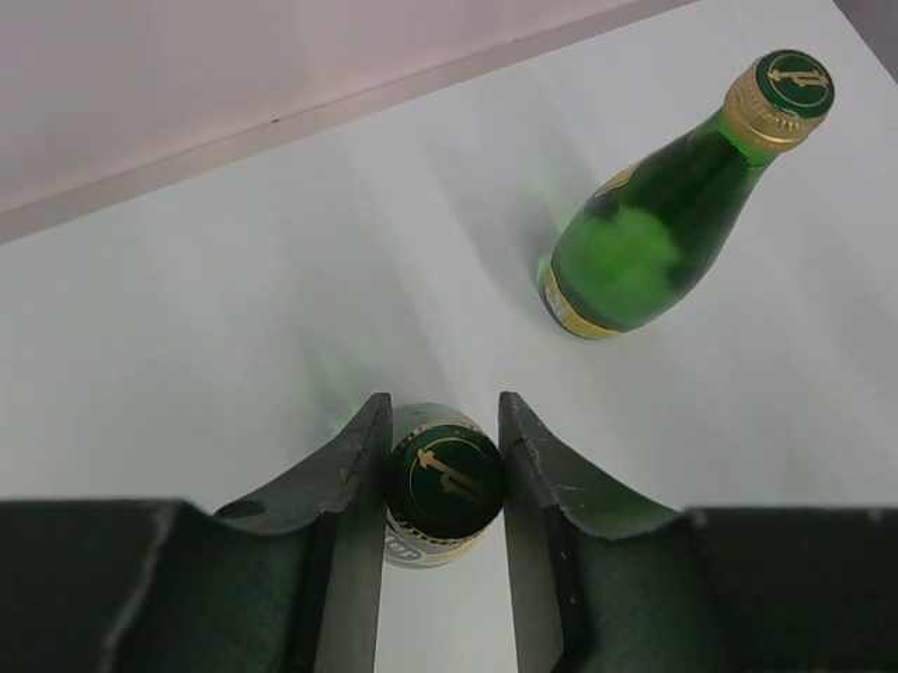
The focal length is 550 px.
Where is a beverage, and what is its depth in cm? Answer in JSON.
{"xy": [444, 466], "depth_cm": 11.8}
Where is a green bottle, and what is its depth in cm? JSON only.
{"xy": [650, 232], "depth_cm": 22.6}
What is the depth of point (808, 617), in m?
0.030
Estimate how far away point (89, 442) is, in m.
0.284
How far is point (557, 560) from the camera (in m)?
0.072
